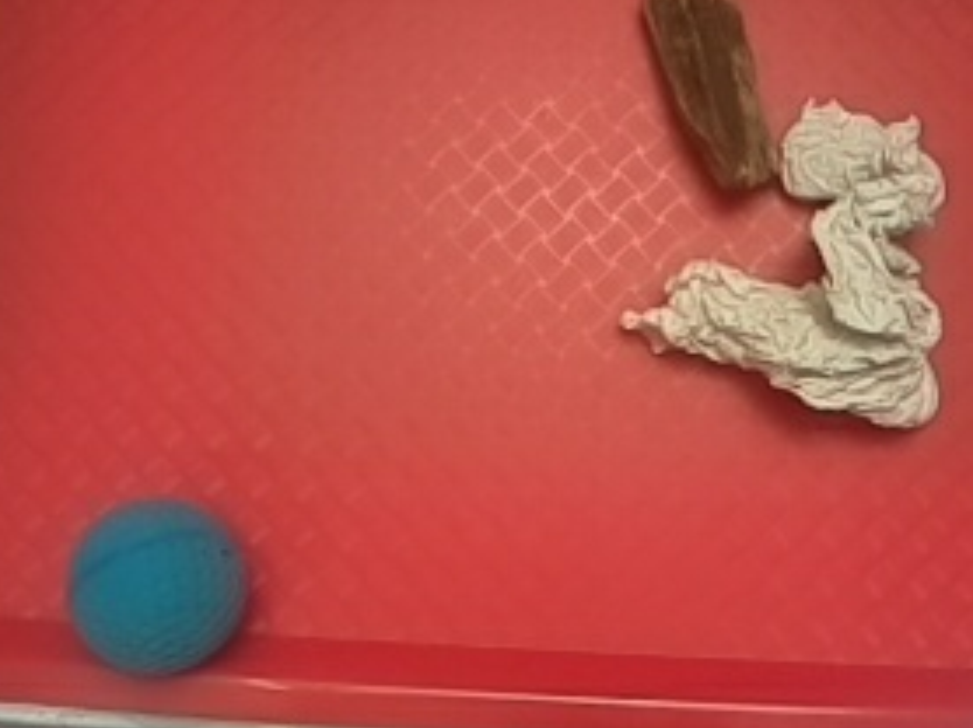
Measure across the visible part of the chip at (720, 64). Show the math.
True size ~ 2.3 cm
Edges: (662, 82), (753, 55)
Size in the image = sqrt((753 - 662)**2 + (82 - 55)**2) = 95 px
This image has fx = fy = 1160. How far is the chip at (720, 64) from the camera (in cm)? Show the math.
Depth = focal length * true size / size in the image = 1160 * 2.3 / 95 = 28.1 cm
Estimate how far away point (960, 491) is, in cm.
28.7
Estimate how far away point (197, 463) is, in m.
0.294
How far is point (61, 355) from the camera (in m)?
0.299
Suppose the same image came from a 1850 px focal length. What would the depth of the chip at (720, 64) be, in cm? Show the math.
Depth = focal length * true size / size in the image = 1850 * 2.3 / 95 = 44.8 cm
